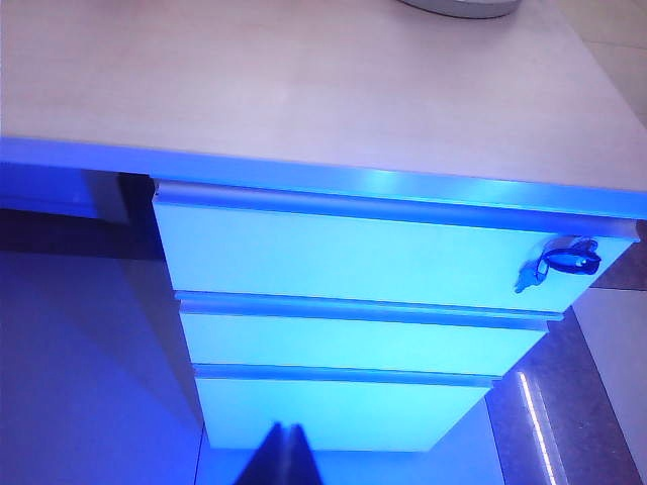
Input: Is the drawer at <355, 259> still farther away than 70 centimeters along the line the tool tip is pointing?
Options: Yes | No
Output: No
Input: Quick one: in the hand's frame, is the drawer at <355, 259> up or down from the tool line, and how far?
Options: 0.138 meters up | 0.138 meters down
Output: 0.138 meters down
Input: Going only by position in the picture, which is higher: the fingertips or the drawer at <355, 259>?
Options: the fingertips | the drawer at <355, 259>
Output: the drawer at <355, 259>
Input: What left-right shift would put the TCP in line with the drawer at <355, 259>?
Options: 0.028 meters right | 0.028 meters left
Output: 0.028 meters right
